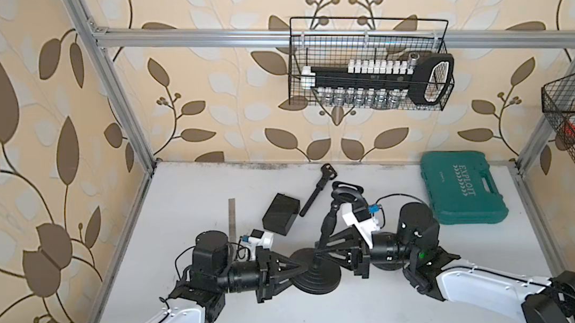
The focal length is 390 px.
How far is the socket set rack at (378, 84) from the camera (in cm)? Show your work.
Opposite edges: (378, 60), (378, 107)
True size ≈ 10.5 cm
Size in the image = 107 - 60 = 47 px
Distance from the camera = focal length * true size / size in the image = 390 * 10.5 / 47 = 87.1 cm
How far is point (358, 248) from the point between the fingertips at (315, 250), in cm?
8.7
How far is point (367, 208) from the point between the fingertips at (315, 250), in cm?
14.0
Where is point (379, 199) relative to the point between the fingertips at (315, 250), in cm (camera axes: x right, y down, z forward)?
11.2, -9.8, -7.1
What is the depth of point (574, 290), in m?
0.490
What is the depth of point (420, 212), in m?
0.684
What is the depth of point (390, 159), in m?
1.249
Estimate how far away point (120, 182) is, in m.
1.084
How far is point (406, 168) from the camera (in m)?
1.227
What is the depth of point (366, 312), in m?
0.927
